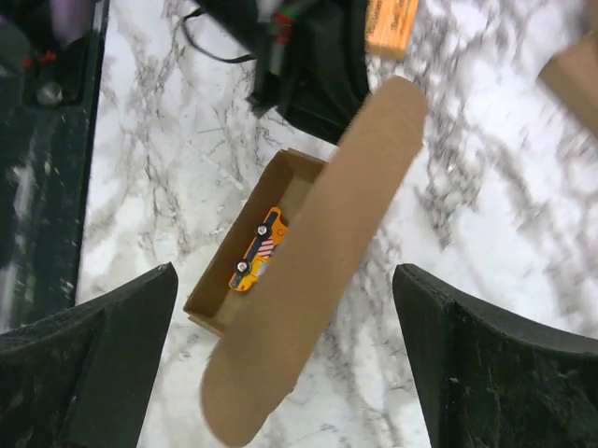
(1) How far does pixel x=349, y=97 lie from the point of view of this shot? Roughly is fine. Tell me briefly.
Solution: Pixel x=349, y=97 lies at roughly 25 cm from the camera.
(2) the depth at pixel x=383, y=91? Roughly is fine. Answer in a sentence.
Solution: In this image, the depth of pixel x=383, y=91 is roughly 22 cm.
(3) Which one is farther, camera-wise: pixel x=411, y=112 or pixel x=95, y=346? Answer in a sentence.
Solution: Given pixel x=411, y=112 and pixel x=95, y=346, the farther one from the lens is pixel x=411, y=112.
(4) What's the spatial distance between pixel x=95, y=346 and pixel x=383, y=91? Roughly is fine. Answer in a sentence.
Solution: Pixel x=383, y=91 lies at a distance from pixel x=95, y=346 of about 20 cm.
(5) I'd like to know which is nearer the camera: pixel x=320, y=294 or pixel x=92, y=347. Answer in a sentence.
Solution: In this photo, of pixel x=320, y=294 and pixel x=92, y=347, the one closer to the camera is pixel x=92, y=347.
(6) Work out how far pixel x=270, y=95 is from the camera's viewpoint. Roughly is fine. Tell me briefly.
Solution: Measured from the camera, pixel x=270, y=95 is 26 cm away.
